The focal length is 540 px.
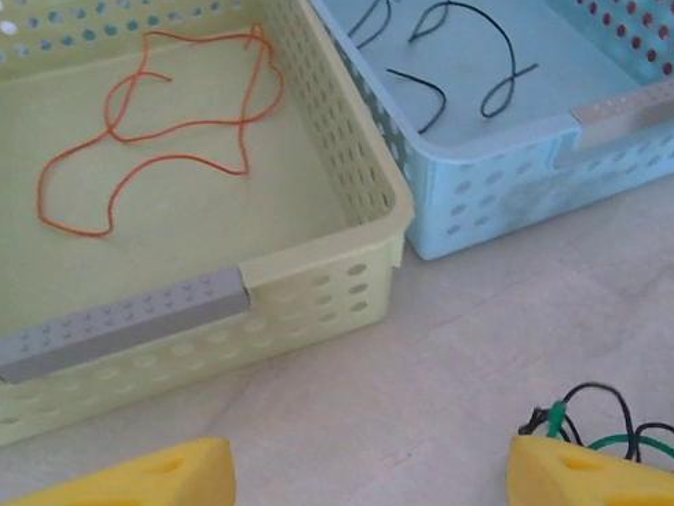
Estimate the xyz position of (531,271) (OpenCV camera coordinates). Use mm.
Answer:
(98, 9, 265)

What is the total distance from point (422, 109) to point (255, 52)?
0.13 m

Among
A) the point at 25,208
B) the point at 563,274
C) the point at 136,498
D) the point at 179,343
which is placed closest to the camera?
the point at 136,498

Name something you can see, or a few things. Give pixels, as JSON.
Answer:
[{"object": "cables", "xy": [630, 425]}]

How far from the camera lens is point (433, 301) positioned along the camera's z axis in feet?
0.85

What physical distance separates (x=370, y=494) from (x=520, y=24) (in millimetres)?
335

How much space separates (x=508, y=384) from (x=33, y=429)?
0.664 feet

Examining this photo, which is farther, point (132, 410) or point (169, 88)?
point (169, 88)

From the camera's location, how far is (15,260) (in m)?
0.29

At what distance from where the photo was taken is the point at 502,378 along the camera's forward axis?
23.4 cm

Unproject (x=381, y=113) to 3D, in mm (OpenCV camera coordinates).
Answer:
(19, -59, 228)

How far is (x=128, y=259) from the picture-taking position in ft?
0.94

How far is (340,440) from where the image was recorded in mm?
225

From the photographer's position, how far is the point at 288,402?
0.776 feet

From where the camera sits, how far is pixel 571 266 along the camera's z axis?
0.27 meters

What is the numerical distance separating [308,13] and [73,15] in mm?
194

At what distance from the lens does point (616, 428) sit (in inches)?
8.56

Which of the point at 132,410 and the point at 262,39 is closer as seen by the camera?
the point at 132,410
